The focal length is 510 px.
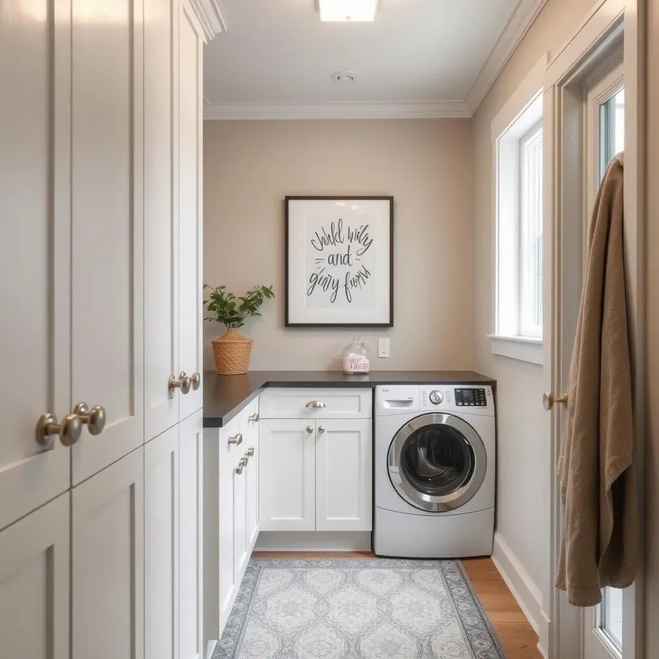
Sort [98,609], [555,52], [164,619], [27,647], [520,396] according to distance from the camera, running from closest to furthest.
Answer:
1. [27,647]
2. [98,609]
3. [164,619]
4. [555,52]
5. [520,396]

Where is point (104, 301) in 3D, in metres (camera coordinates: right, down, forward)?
(-0.42, -0.05, 0.96)

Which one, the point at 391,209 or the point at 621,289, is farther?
the point at 391,209

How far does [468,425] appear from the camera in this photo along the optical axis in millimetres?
2629

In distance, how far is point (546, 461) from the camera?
1876 mm

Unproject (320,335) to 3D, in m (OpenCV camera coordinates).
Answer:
(-0.05, 0.04, 3.16)

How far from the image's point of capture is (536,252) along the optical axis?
8.04 feet

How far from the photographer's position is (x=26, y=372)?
2.36 ft

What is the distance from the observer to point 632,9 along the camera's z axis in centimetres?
123

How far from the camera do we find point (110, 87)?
0.99m

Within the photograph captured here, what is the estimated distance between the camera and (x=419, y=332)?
3148mm

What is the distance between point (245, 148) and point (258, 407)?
63.2 inches

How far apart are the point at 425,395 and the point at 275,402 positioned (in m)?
0.77

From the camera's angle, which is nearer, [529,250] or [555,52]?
[555,52]

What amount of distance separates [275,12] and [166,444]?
1809mm

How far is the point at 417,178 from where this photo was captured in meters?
3.14

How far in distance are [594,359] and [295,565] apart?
1881 millimetres

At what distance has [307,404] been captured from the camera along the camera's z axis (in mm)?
2674

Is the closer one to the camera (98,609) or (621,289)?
(98,609)

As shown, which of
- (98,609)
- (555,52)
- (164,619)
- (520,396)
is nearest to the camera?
(98,609)

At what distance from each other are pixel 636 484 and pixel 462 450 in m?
1.45

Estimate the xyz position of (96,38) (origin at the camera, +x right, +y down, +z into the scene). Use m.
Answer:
(-0.41, -0.52, 0.91)

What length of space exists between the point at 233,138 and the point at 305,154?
1.48ft
